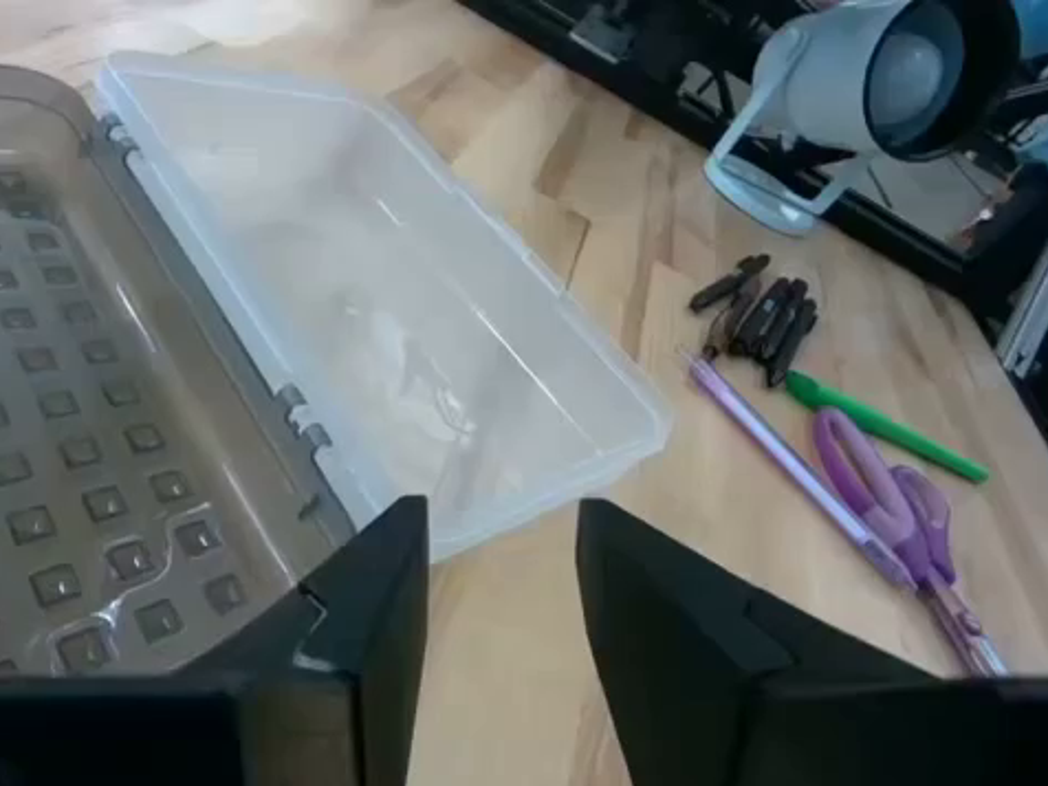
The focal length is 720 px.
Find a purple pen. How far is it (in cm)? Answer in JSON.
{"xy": [705, 375], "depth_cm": 29.0}
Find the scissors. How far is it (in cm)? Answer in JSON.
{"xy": [897, 498], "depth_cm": 28.1}
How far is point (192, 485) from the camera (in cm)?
17.2
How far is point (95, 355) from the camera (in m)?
0.184
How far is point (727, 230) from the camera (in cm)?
39.5
